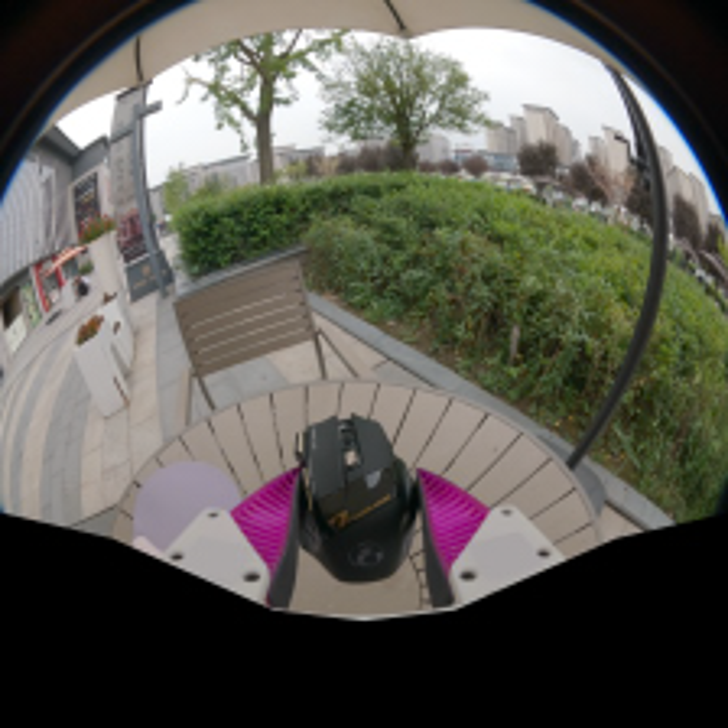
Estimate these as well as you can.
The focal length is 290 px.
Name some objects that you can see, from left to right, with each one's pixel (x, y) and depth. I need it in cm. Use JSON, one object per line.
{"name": "light purple round object", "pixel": [170, 498], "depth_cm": 34.6}
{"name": "brown slatted chair", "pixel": [258, 310], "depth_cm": 94.5}

